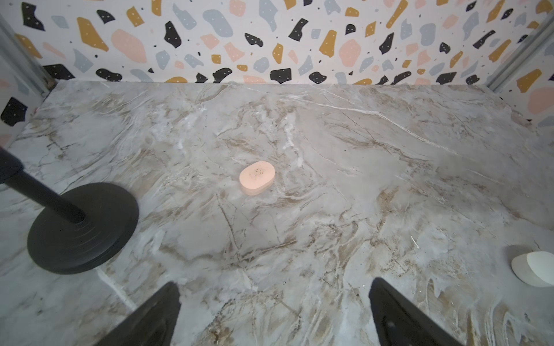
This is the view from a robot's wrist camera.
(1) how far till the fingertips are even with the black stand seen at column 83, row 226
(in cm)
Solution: About 13.5 centimetres
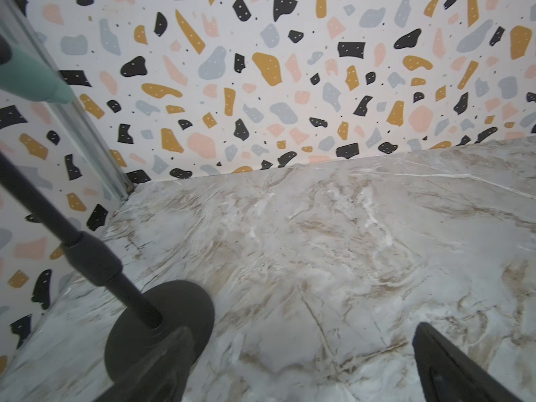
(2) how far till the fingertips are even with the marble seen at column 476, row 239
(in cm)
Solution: About 22.0 centimetres
